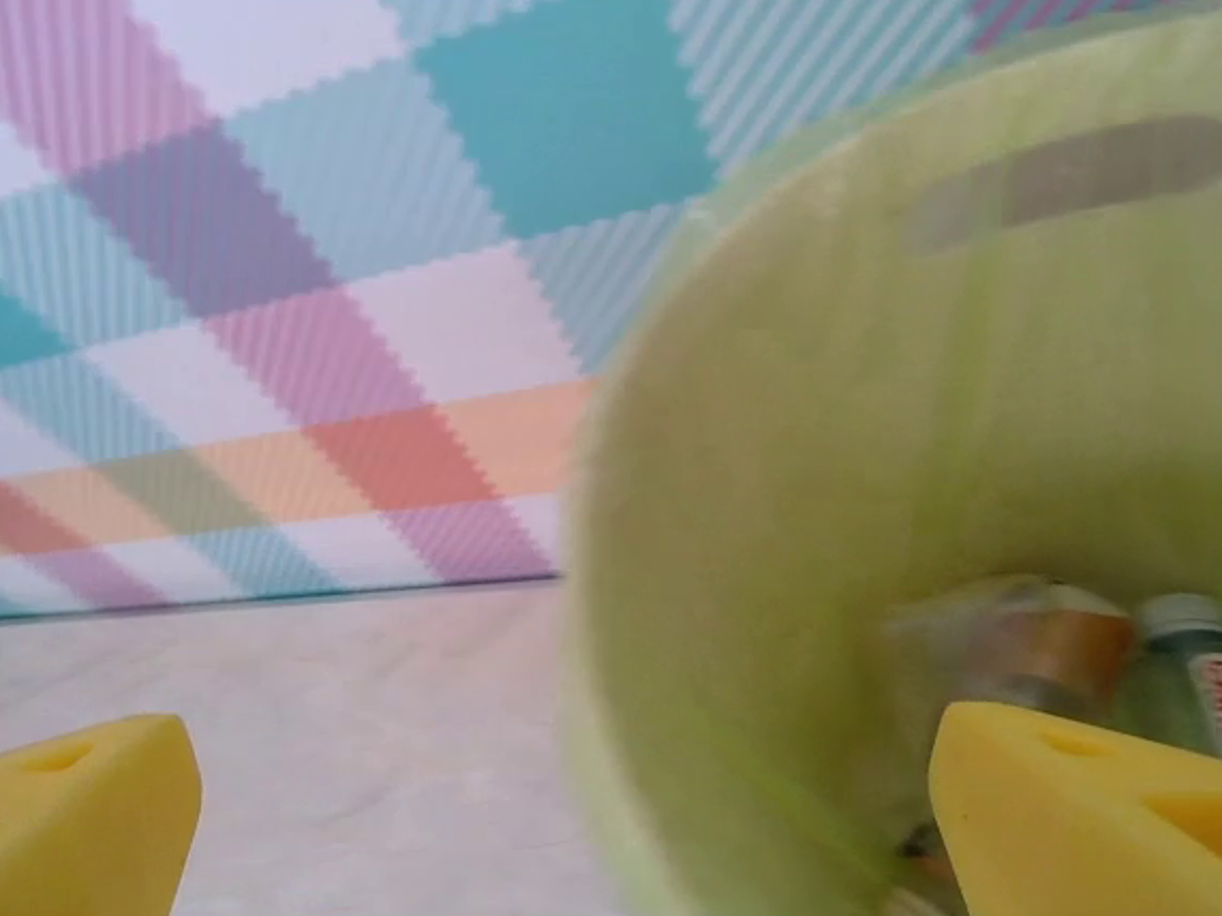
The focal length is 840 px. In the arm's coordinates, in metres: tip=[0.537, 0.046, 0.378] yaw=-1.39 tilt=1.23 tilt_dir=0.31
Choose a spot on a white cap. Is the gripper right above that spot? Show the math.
White cap: pixel (1178, 613)
Spot straight below the gripper: (692, 892)
Error right in the image ≈ 0.168 m
Error up in the image ≈ 0.146 m
Image right, in the arm's axes = (cos(yaw), sin(yaw)) = (cos(-1.39), sin(-1.39)) = (0.180, -0.984)
Image up, in the arm's axes = (-sin(yaw), cos(yaw)) = (0.984, 0.180)
Move = error right × image right + error up × image up = 0.168 × (0.180, -0.984) + 0.146 × (0.984, 0.180) = (0.174, -0.139) m
Goal = tip + move = (0.537, 0.046) + (0.174, -0.139) = (0.711, -0.093) m
Distance to move = √(0.174² + (-0.139)²) = 0.223 m
Lined up (within 0.02 m)? 0.223 ≥ 0.02, so no
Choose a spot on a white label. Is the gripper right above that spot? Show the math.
White label: pixel (1214, 673)
Spot straight below the gripper: (692, 892)
Error right in the image ≈ 0.166 m
Error up in the image ≈ 0.117 m
Image right, in the arm's axes = (cos(yaw), sin(yaw)) = (cos(-1.39), sin(-1.39)) = (0.180, -0.984)
Image up, in the arm's axes = (-sin(yaw), cos(yaw)) = (0.984, 0.180)
Move = error right × image right + error up × image up = 0.166 × (0.180, -0.984) + 0.117 × (0.984, 0.180) = (0.145, -0.142) m
Goal = tip + move = (0.537, 0.046) + (0.145, -0.142) = (0.682, -0.096) m
Distance to move = √(0.145² + (-0.142)²) = 0.203 m
Lined up (within 0.02 m)? 0.203 ≥ 0.02, so no
